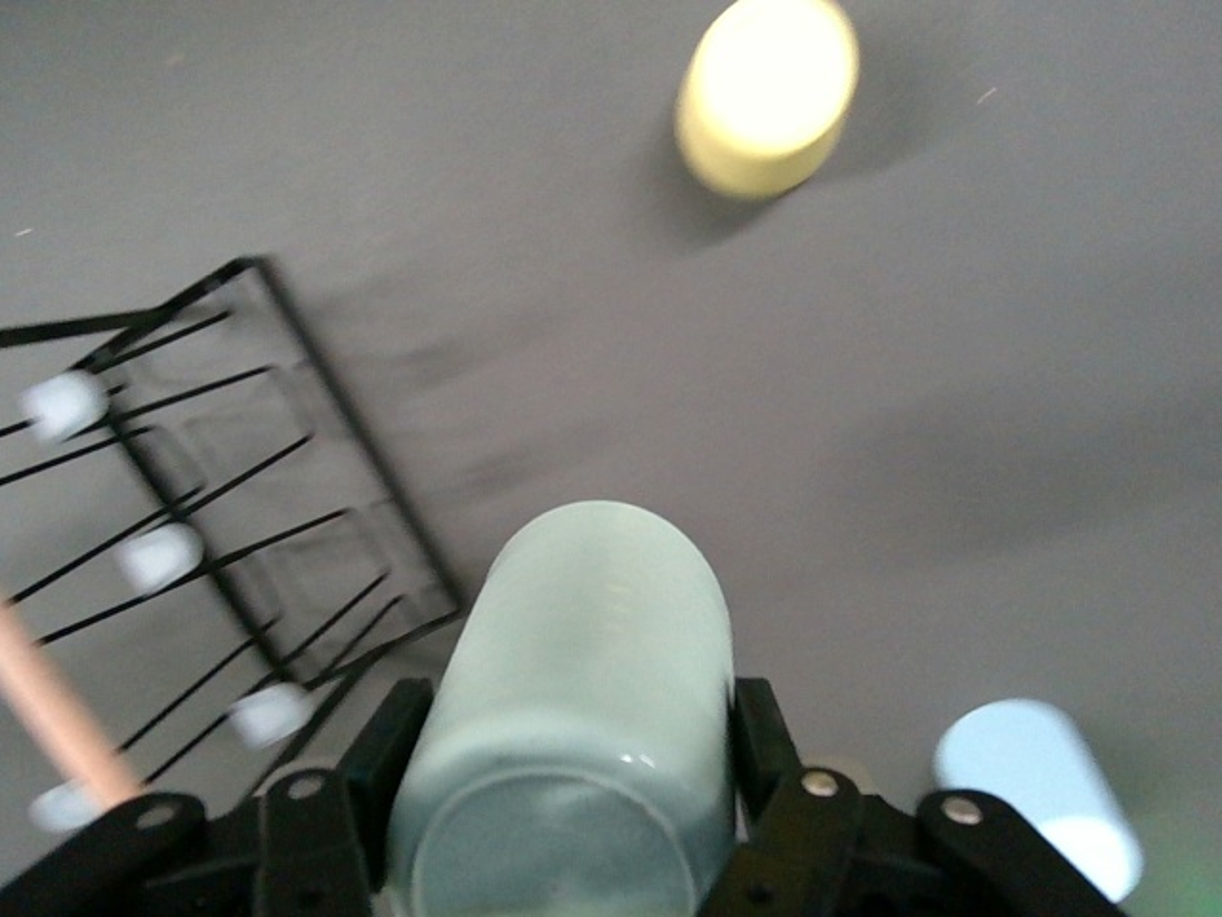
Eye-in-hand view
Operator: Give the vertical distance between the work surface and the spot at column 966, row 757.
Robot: 0.021 m
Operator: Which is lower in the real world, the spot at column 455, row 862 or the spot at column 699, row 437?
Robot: the spot at column 699, row 437
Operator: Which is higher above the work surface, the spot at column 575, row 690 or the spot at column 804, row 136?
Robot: the spot at column 575, row 690
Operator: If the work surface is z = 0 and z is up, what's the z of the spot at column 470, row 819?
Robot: 0.292 m
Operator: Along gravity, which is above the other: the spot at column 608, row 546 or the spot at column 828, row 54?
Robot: the spot at column 608, row 546
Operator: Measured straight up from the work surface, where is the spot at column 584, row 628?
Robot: 0.261 m
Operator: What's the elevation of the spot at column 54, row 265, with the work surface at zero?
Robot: 0.000 m
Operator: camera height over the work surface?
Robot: 0.383 m
